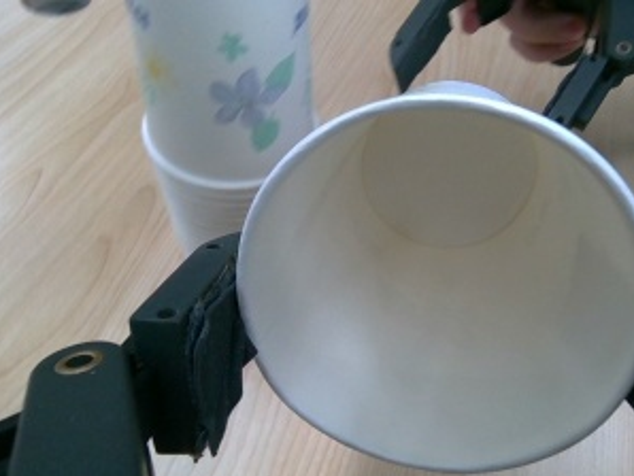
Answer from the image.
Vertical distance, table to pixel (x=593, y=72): 14.5 centimetres.
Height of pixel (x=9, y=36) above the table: 0.0 centimetres.
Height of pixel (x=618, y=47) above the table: 15.0 centimetres.
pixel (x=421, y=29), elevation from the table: 13.1 centimetres.
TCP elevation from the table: 14.7 centimetres.
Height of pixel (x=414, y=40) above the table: 12.8 centimetres.
